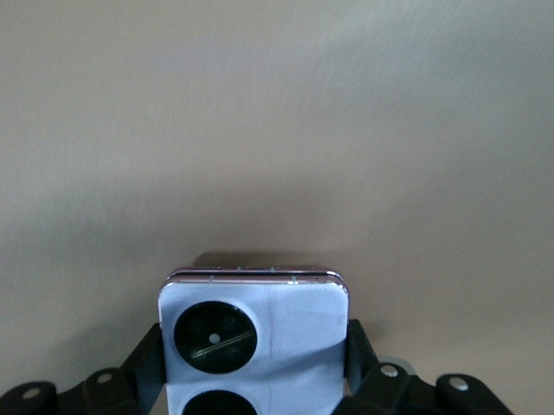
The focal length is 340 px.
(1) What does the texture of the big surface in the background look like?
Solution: It looks smooth with a faint brushed sheen.
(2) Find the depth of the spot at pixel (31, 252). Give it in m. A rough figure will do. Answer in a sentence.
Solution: It's about 0.15 meters away.
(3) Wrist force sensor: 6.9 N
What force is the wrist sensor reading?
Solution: 6.9 N
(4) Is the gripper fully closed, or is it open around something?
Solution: It is open partway, with its black jaws on either side of a phone.
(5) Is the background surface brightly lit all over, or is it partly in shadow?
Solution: It is partly in shadow, with darker patches across it.
